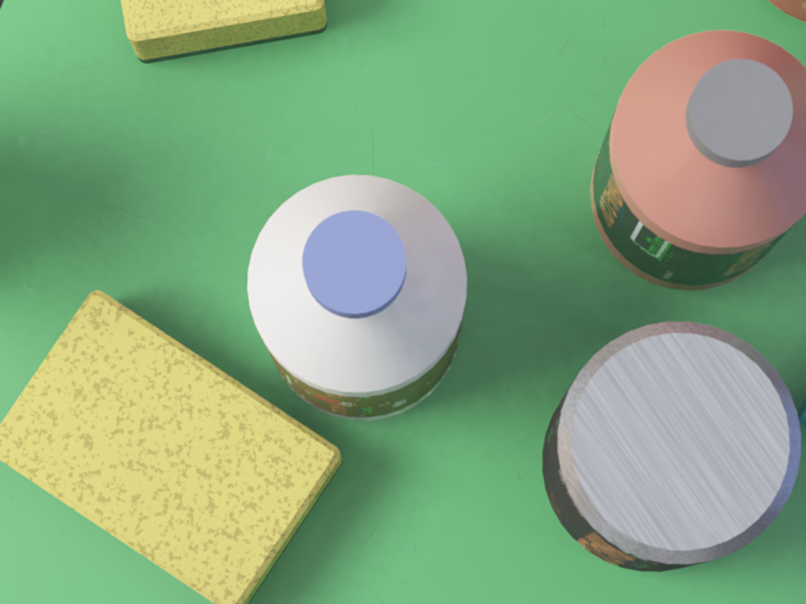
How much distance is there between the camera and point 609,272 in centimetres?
96.6

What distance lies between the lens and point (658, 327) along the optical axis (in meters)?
0.856

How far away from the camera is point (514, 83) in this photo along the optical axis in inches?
38.36

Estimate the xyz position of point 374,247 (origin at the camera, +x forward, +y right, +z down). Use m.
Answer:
(0.805, -0.008, -0.016)

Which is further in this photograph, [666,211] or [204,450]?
[204,450]

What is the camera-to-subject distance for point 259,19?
938 mm

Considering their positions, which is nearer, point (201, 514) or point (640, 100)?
point (640, 100)

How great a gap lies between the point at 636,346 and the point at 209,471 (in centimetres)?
15.8

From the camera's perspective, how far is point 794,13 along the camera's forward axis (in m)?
0.966

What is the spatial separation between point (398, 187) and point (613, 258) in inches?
5.37

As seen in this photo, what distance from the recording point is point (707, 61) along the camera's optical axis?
0.846m

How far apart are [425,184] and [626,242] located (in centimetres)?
8.3

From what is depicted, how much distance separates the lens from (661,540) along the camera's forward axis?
84.6cm

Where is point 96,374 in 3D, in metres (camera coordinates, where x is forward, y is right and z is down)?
(0.928, -0.101, 0.024)

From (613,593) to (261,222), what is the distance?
0.574ft

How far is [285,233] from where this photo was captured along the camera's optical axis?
0.842 meters

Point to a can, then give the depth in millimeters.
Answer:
(672,448), 849 millimeters
